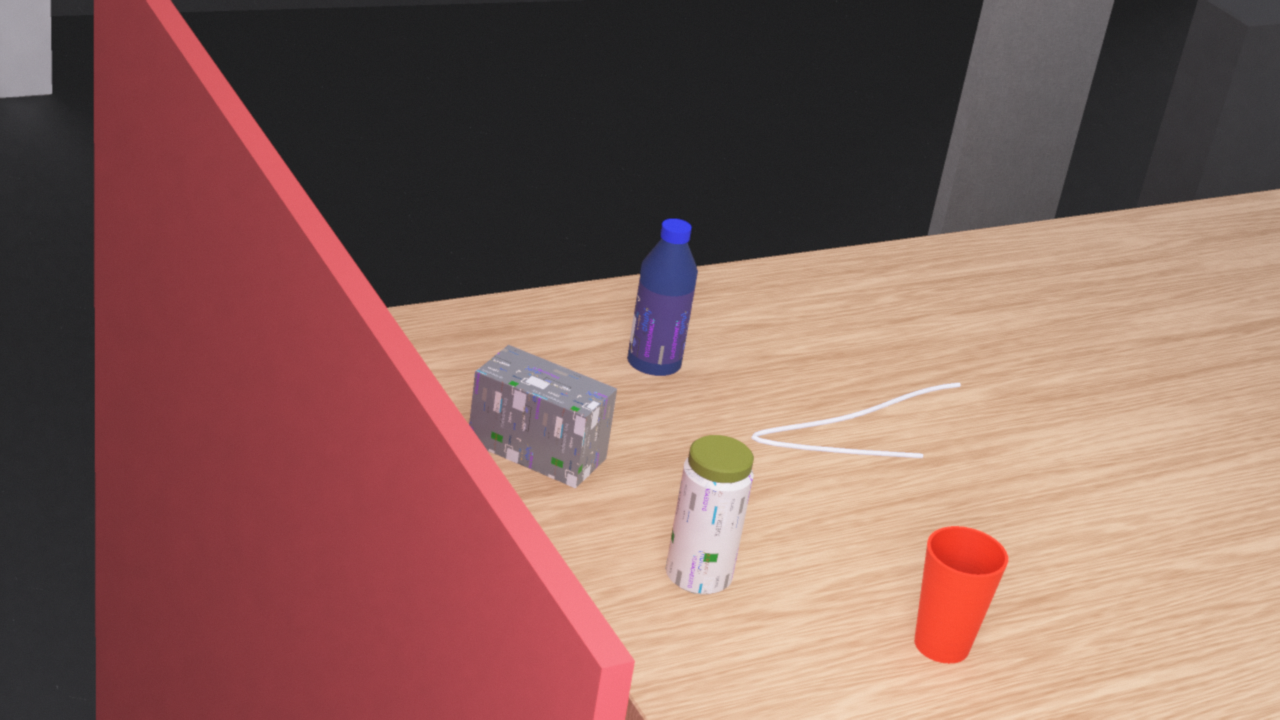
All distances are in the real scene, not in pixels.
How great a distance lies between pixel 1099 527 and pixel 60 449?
1915 millimetres

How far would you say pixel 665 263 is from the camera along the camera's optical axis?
214.3 cm

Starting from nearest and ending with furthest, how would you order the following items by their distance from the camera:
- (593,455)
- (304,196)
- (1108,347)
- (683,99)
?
(304,196), (593,455), (1108,347), (683,99)

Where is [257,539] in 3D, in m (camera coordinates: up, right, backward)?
(-0.145, -0.309, -1.676)

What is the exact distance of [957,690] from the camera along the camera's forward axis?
1834 mm

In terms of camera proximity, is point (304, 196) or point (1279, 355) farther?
point (1279, 355)

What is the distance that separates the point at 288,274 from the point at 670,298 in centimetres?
70.9

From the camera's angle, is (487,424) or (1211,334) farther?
(1211,334)

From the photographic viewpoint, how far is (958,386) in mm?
2267

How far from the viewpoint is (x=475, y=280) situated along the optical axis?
4.02 m

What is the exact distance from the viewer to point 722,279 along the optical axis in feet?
7.88

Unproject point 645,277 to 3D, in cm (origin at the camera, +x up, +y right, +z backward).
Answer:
(8.6, 0.6, -215.7)

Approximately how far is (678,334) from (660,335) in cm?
2.0

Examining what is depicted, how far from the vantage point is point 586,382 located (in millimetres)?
2017

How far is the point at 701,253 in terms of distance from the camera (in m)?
4.24

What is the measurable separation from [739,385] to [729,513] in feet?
1.25

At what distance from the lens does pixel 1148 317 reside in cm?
246.4
